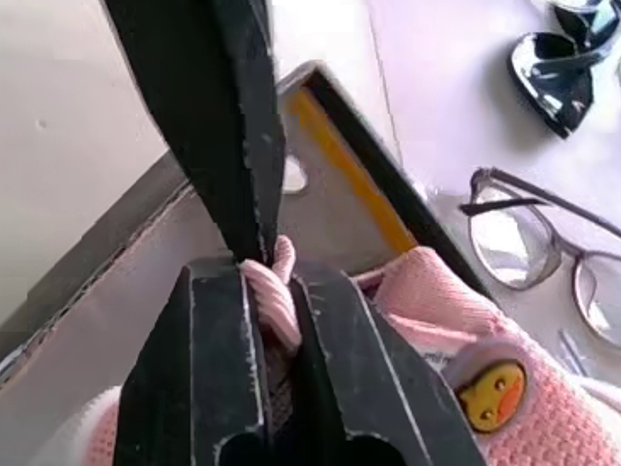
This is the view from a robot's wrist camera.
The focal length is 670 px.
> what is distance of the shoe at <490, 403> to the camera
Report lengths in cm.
The depth is 10.6 centimetres.
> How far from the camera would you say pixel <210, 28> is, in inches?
About 3.4 inches.
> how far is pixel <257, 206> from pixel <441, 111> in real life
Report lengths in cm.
That's roughly 23.1 centimetres.
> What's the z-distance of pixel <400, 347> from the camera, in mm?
Looks like 80 millimetres.
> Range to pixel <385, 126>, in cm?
Roughly 29.2 centimetres from the viewpoint.
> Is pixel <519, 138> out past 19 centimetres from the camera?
yes
